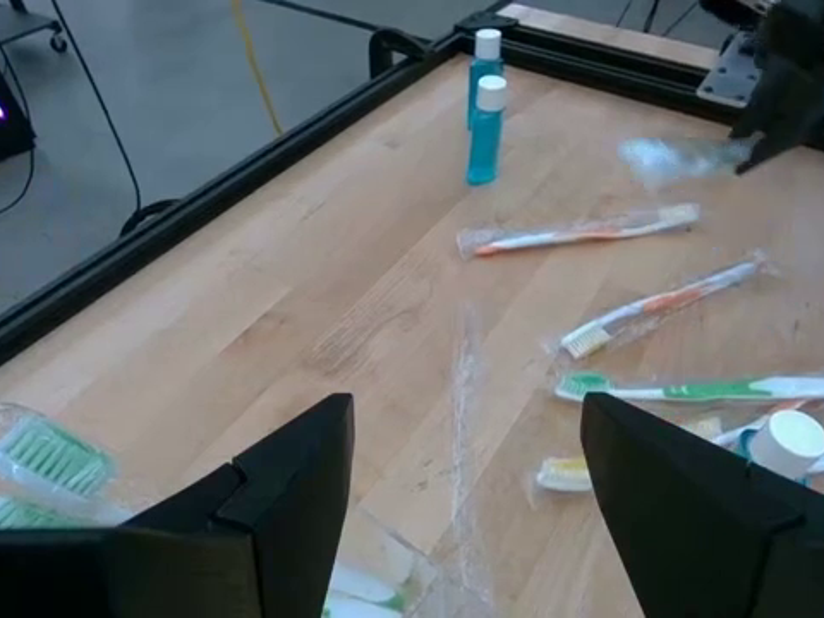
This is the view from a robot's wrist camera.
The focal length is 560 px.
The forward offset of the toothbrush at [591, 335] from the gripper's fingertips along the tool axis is 26 cm.
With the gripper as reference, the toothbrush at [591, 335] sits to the right.
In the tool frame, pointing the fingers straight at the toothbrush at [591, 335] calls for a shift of 11 cm to the right and 9 cm down.
